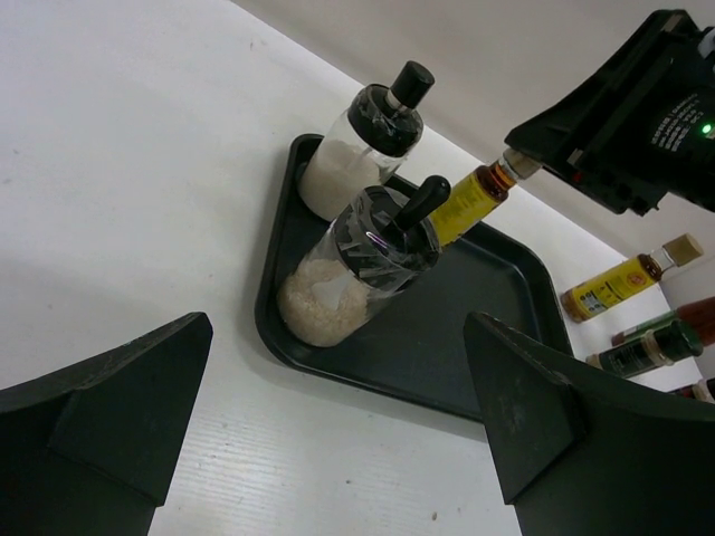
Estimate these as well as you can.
From the spot at (560, 175), how far is the spot at (183, 459) (cm)? A rough figure will do. Digits only. 28
Find the distance between the spot at (78, 458) and the camera. In cm, please. A rough figure will do. Digits only. 8
What's the straight distance from the spot at (169, 113) over to the spot at (335, 92) (cm)? A rough figure will do. Digits only. 23
How far away from the viewer does the spot at (169, 113) sit (cm)? A rough figure will do. Digits only. 36
Give the 3D distance separating the spot at (167, 302) and the spot at (258, 108). In cm, please. A rough figure will do. Digits only. 23
The spot at (335, 92) vs the spot at (183, 459): is the first one nearer the camera? Reply YES or NO. NO.
